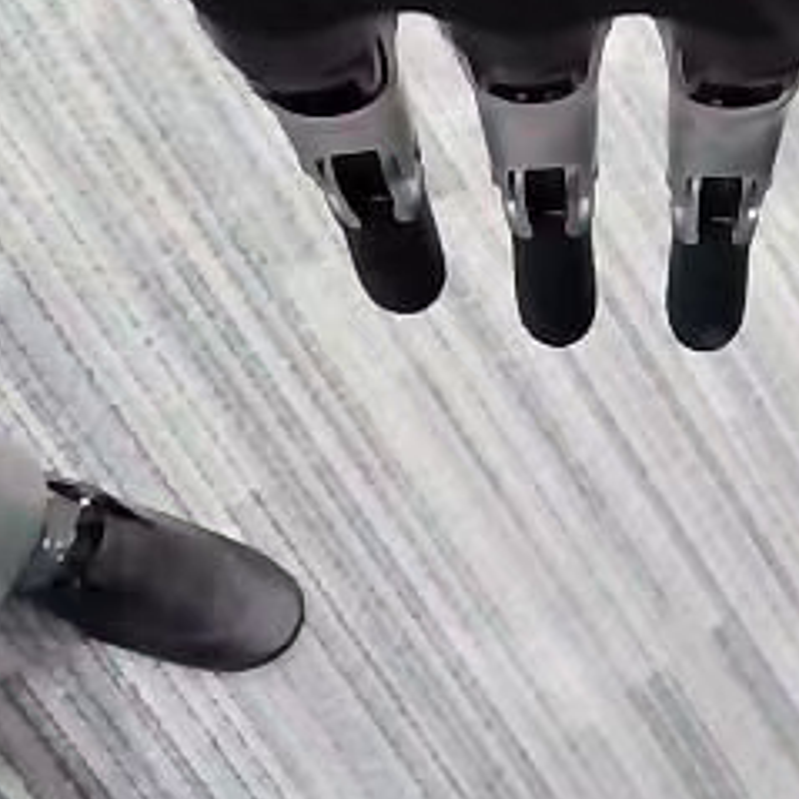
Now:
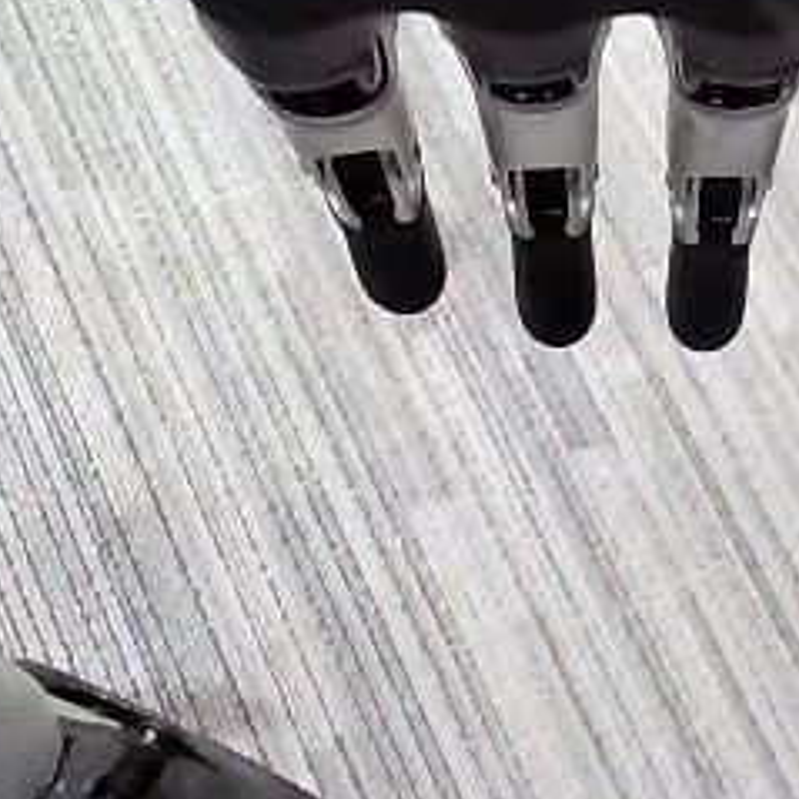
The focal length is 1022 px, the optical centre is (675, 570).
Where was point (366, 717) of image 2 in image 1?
[276, 471]
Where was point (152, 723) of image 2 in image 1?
[83, 492]
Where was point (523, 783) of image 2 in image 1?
[427, 516]
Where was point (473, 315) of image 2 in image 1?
hidden
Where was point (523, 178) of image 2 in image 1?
on the gripper
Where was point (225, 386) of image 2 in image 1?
[67, 161]
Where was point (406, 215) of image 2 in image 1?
on the gripper
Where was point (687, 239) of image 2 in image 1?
on the gripper
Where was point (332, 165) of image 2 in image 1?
on the gripper
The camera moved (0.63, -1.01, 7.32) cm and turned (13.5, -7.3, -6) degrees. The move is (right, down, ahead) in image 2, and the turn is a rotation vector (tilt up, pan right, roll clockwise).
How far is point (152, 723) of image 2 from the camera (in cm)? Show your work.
In image 1: (83, 492)
Lens distortion: small
With the camera's turn undone = (83, 492) rotated by (-13.5, 7.3, 6) degrees = (243, 680)
Disparity in x = 243 - 152 = 91 px
Pixels from centre = 243 - 675 = -432 px
Depth = (focal length × move right - pixels from centre × move ahead) / disparity = (1022 × 0.63 - (-432) × 7.32) / 91 = (643.86 - (-3162.24)) / 91 = 3806.1 / 91 = 41.8 cm
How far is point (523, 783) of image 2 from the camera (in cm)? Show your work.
In image 1: (427, 516)
Lens distortion: small
With the camera's turn undone = (427, 516) rotated by (-13.5, 7.3, 6) degrees = (554, 738)
Disparity in y = 738 - 783 = -45 px
Pixels from centre = 738 - 570 = 168 px
Depth = (focal length × move down - pixels from centre × move ahead) / disparity = (1022 × (-1.01) - 168 × 7.32) / (-45) = (-1032.22 - 1229.76) / (-45) = -2261.98 / (-45) = 50.3 cm
